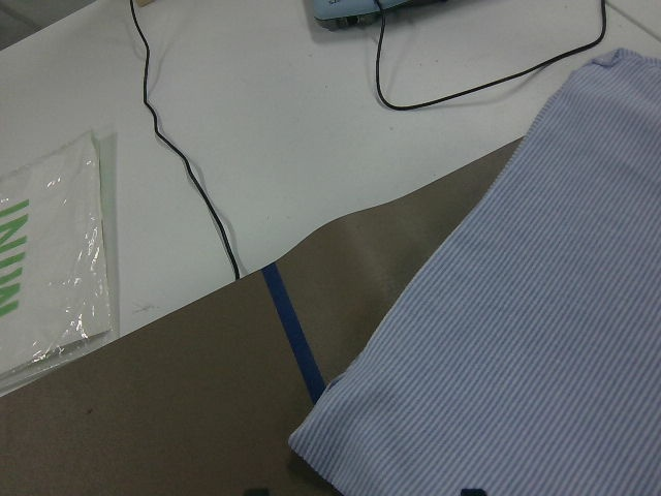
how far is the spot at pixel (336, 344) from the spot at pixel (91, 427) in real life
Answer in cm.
It's about 15.4cm.
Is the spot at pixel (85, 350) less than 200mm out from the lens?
No.
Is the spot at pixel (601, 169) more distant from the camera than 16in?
No.
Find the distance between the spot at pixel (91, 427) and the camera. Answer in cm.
Approximately 28.5cm.
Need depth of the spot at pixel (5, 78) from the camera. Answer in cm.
The depth is 71.7cm.
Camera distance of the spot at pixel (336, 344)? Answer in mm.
Roughly 273mm.
